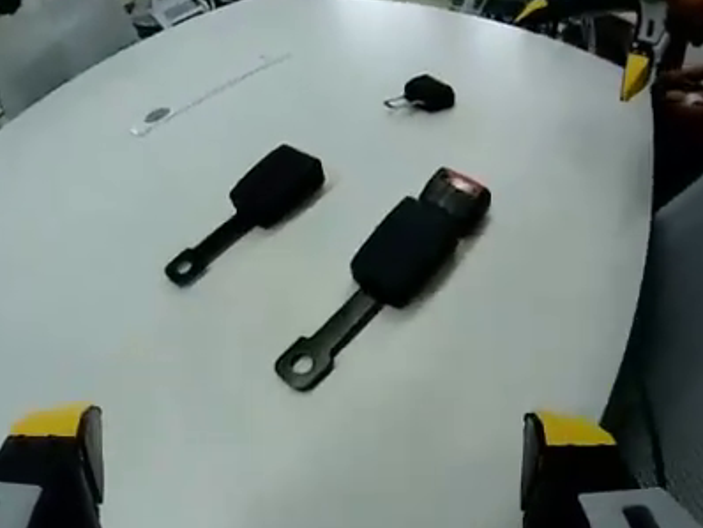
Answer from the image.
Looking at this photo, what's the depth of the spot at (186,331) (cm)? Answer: 24.5 centimetres
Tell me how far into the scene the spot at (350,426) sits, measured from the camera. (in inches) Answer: 8.0 inches
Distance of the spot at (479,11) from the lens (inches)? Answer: 73.2 inches
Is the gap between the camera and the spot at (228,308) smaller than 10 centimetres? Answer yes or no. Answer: No
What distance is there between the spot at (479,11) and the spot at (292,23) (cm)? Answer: 185.9 centimetres
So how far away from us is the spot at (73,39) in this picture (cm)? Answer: 69.4 centimetres
